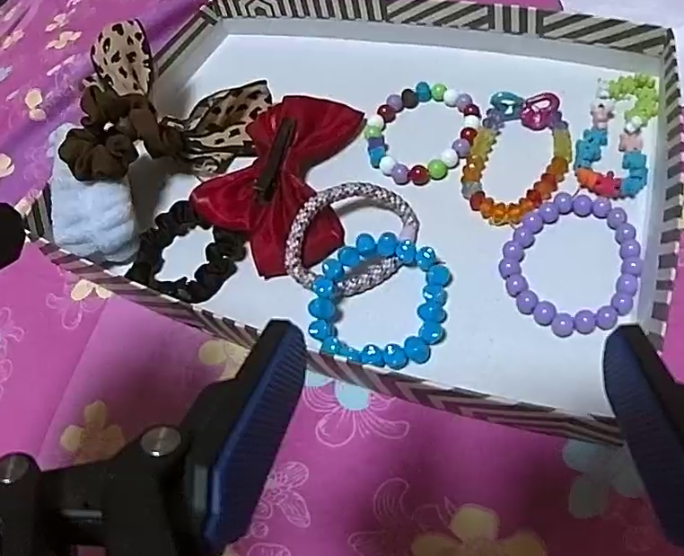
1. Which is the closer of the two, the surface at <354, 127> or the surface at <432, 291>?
The surface at <432, 291>
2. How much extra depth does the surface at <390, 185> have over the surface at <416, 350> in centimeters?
5.7 cm
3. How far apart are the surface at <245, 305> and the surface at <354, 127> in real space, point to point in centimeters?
11.7 cm
